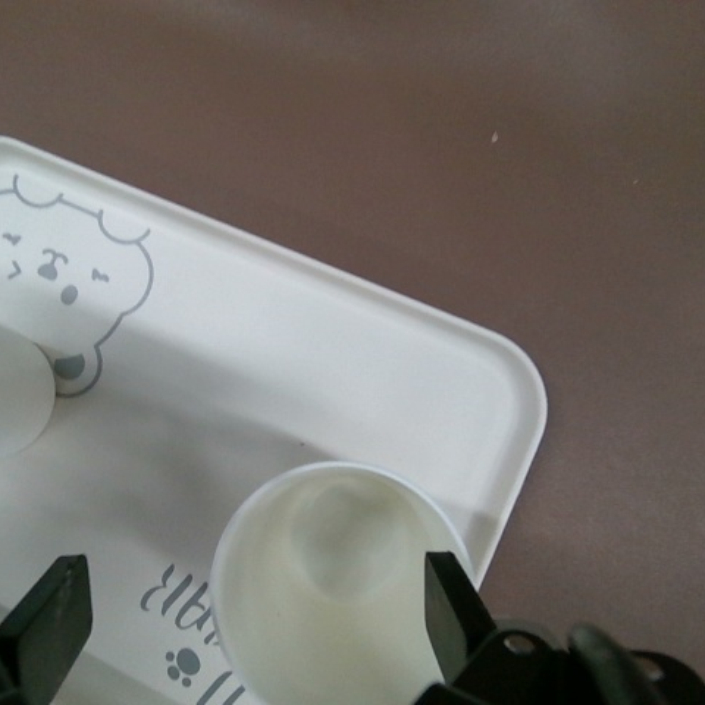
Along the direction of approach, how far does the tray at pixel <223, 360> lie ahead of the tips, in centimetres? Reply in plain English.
Moving straight along its axis, the tool tip reaches the level of the tray at pixel <223, 360> after 10.4 centimetres.
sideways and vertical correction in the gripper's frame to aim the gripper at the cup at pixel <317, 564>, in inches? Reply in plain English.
The alignment correction needed for the cup at pixel <317, 564> in the gripper's own frame is 0.9 inches right and 1.6 inches down.
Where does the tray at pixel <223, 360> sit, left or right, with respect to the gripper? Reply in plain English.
The side of the gripper that the tray at pixel <223, 360> is on is the left.
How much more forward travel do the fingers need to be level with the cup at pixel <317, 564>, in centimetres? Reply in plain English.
The fingertips would draw even with the cup at pixel <317, 564> after a forward move of 7.6 centimetres.
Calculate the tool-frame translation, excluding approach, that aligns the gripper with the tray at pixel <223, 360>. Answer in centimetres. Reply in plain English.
Aligning the claw with the tray at pixel <223, 360> in the gripper's own frame takes 2.0 centimetres left and 4.5 centimetres up.
